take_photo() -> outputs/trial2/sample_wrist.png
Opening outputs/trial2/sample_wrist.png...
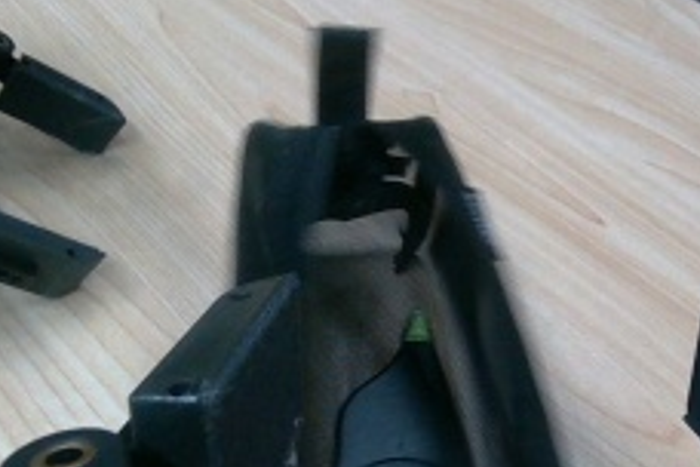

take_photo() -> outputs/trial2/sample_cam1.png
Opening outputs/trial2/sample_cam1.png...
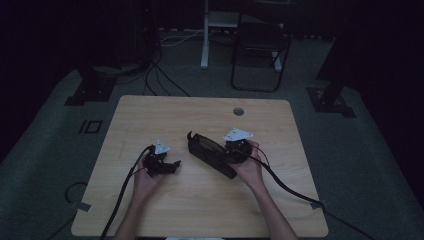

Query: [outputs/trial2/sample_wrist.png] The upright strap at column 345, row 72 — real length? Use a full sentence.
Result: From one end to the other, the upright strap at column 345, row 72 is roughly 2.7 cm.
